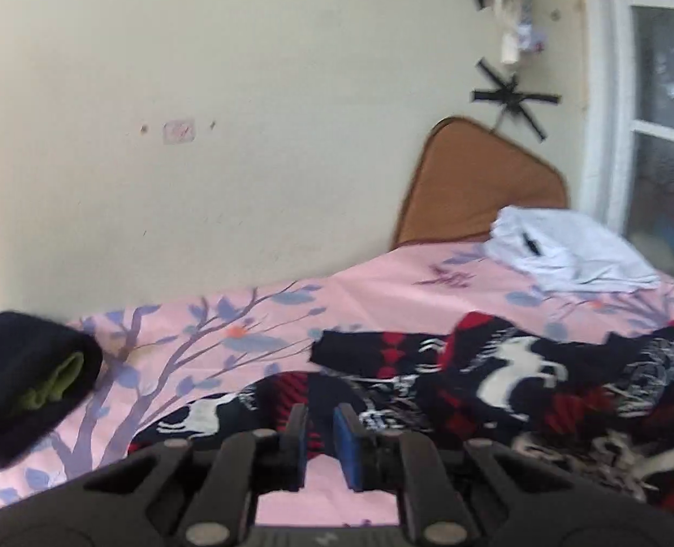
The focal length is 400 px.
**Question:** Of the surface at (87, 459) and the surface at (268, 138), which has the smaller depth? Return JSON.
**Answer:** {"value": "surface at (87, 459)"}

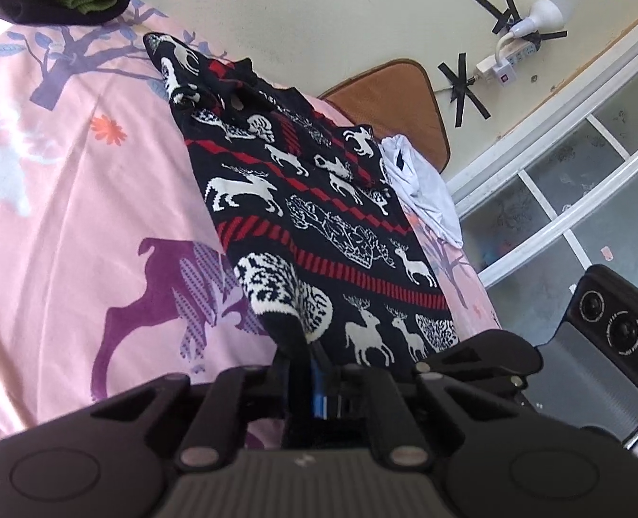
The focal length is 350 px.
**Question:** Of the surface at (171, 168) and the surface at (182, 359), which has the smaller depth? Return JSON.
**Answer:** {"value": "surface at (182, 359)"}

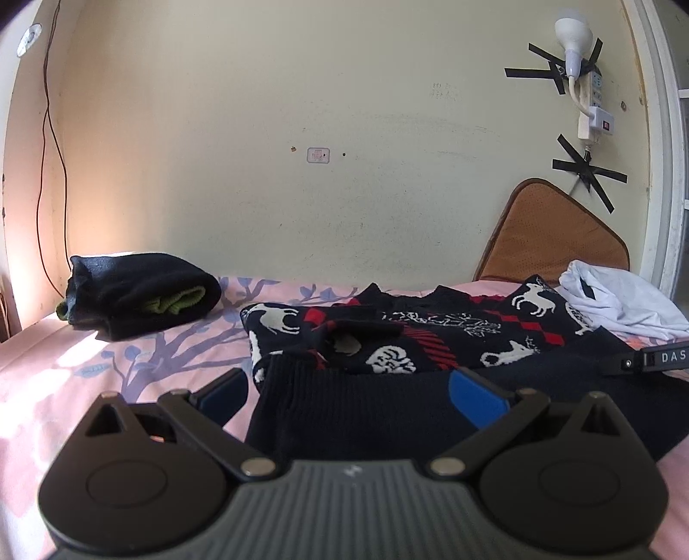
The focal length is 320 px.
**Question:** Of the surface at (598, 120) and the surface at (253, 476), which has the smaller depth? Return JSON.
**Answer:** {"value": "surface at (253, 476)"}

